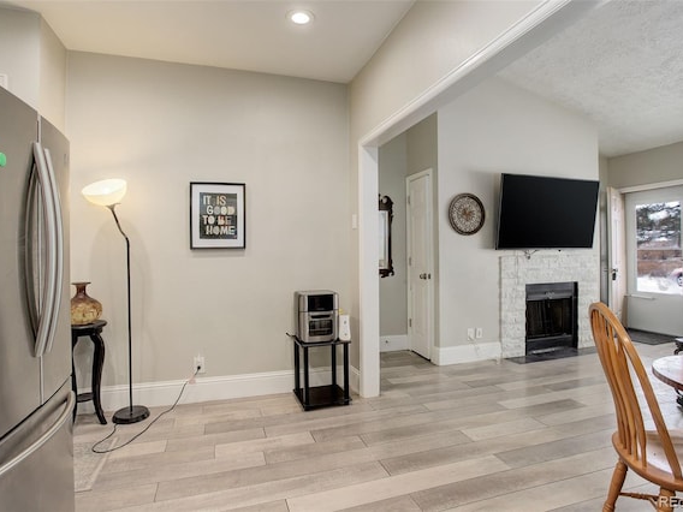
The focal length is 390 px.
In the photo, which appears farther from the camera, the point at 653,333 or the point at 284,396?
the point at 653,333

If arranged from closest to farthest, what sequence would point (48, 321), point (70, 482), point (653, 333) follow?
point (48, 321) → point (70, 482) → point (653, 333)

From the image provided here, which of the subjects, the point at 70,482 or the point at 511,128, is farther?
the point at 511,128

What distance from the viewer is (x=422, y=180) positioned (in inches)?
186

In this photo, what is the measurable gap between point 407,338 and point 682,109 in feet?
14.4

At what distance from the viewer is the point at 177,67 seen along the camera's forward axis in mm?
3333

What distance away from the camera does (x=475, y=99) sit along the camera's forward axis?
456 centimetres

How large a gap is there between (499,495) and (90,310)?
289 centimetres

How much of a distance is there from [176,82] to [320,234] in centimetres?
177

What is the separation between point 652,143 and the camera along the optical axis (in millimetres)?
5668

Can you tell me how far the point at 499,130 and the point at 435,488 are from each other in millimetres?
4044

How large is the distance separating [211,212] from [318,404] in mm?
1827

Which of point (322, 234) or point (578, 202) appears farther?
point (578, 202)

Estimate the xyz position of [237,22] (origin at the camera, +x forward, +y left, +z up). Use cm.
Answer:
(273, 71, 161)

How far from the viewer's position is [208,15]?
8.69ft

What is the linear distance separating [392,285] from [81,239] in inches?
134

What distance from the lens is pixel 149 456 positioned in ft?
8.06

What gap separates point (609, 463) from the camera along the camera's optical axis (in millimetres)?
2273

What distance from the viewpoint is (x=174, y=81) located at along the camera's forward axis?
3330mm

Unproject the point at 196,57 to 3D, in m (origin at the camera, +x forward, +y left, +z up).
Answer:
(3.23, 1.18, 1.62)

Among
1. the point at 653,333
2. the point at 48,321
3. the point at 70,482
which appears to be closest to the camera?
the point at 48,321

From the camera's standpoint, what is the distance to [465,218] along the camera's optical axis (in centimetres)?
452

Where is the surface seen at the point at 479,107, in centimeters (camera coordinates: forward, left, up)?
(458, -163, 175)
